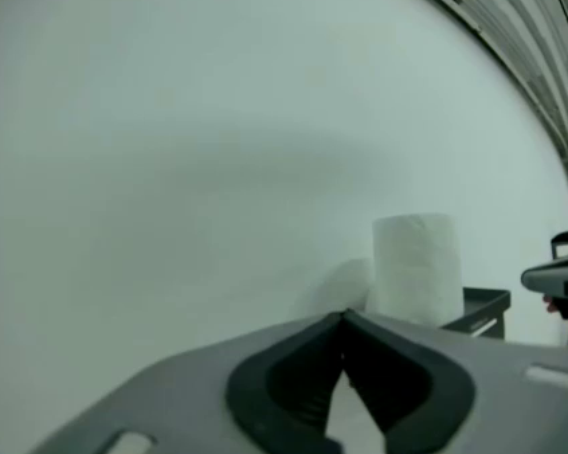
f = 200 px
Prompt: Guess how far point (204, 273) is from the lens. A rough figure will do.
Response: About 20 centimeters from the camera.

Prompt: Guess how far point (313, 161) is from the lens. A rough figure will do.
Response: About 24 centimeters from the camera.

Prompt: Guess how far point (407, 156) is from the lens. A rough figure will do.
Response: About 28 centimeters from the camera.

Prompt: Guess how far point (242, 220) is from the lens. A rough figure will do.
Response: About 21 centimeters from the camera.

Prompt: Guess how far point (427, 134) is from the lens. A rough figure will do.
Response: About 30 centimeters from the camera.

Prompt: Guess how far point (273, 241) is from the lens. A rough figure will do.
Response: About 21 centimeters from the camera.

